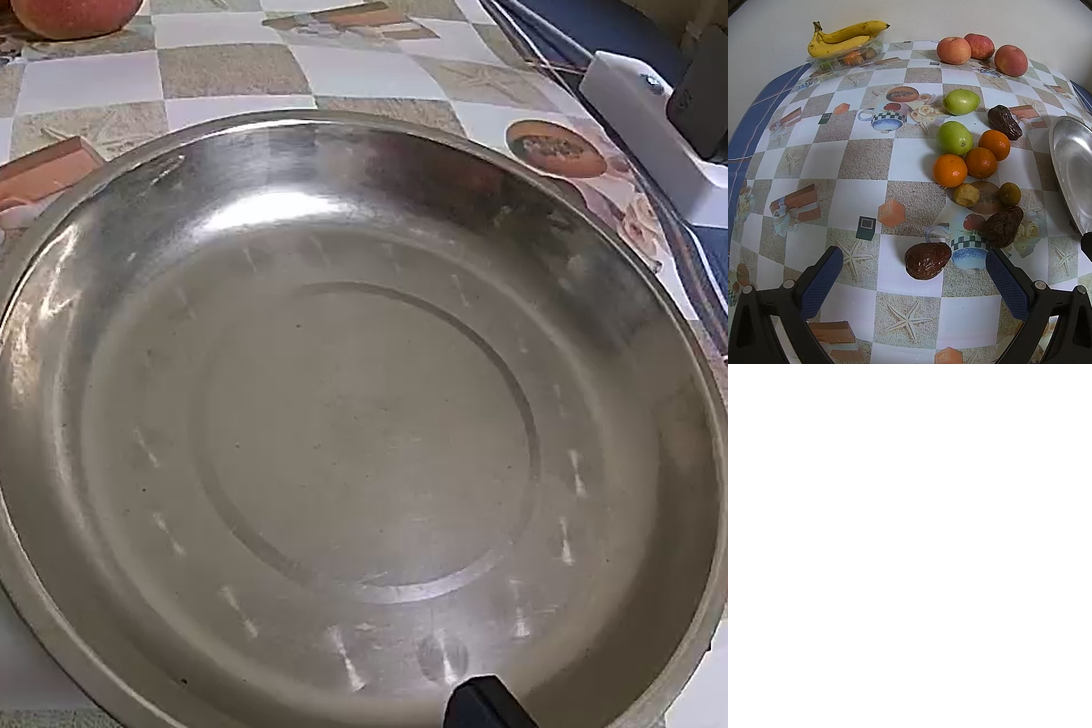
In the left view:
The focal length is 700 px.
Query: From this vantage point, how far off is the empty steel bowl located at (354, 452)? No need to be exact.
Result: Maybe 21 cm.
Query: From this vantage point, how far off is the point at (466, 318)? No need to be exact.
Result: Maybe 25 cm.
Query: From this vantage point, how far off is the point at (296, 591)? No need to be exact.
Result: Maybe 18 cm.
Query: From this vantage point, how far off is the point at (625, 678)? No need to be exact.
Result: Maybe 16 cm.
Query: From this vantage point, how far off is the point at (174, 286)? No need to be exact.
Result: Maybe 23 cm.
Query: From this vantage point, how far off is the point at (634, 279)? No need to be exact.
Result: Maybe 24 cm.
